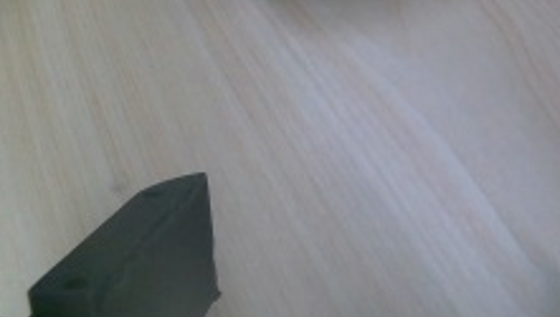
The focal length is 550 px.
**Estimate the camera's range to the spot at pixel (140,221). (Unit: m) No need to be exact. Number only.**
0.08

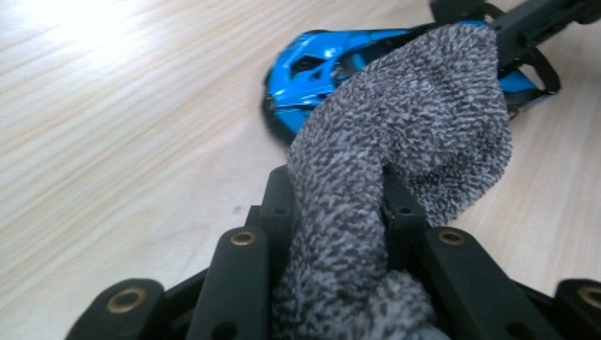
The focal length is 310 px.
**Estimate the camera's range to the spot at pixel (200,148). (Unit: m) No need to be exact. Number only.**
0.14

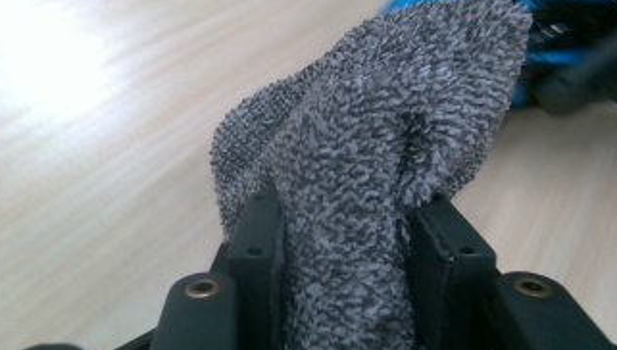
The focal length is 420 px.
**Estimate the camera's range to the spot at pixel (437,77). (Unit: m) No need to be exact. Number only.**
0.09

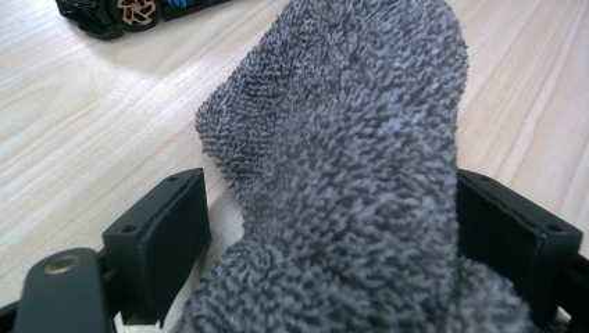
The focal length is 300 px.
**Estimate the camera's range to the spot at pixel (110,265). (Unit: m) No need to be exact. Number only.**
0.06

